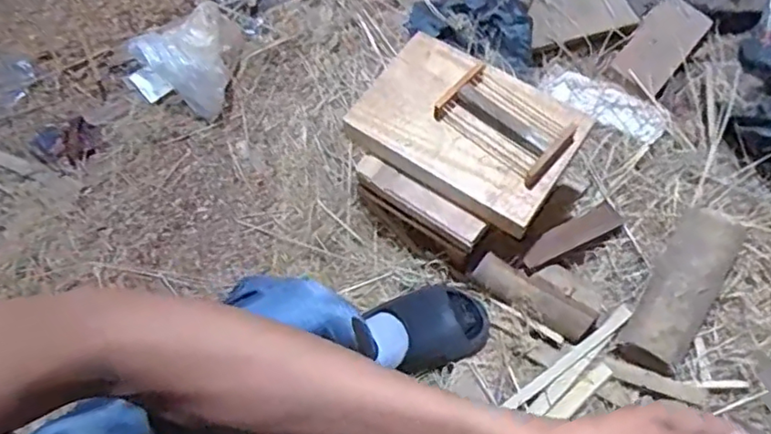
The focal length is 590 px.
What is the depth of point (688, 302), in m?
0.81
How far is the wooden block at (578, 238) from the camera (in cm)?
87.5
